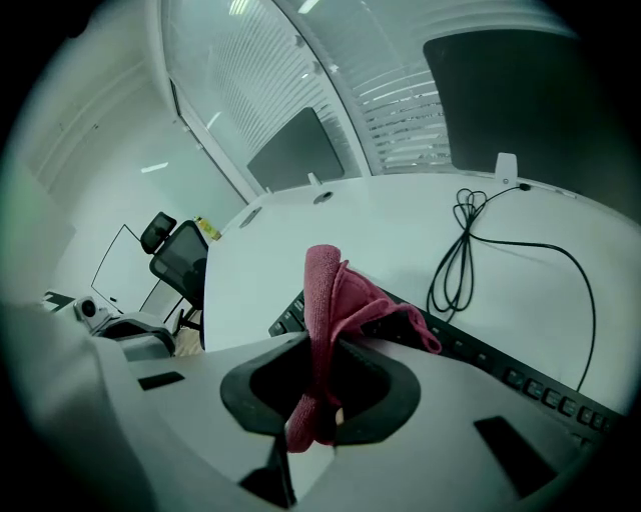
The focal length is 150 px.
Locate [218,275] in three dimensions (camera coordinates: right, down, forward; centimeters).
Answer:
(-36.2, 6.3, 45.6)

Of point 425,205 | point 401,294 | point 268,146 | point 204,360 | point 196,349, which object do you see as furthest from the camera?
point 196,349

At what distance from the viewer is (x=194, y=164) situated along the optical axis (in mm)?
1468

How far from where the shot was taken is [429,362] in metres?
0.05

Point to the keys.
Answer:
(520, 376)

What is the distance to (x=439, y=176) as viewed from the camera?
0.26 metres

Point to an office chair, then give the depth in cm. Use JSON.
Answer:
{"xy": [184, 256], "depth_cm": 91.4}

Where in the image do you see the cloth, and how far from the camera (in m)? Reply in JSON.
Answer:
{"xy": [332, 299], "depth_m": 0.102}

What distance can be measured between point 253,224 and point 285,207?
7.66 inches

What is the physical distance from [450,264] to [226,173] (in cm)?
243.2

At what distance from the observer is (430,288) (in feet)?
0.44

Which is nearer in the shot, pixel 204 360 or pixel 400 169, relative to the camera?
pixel 204 360

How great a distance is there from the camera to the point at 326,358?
3.56 inches

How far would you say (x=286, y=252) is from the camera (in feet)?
1.07

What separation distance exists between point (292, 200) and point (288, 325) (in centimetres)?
52.9

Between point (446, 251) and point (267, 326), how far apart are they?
263 millimetres

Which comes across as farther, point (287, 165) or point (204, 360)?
point (287, 165)

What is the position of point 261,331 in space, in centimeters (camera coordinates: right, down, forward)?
(-9.5, 11.3, 20.7)

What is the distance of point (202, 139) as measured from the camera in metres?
1.25

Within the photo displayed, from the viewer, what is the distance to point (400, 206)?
250mm
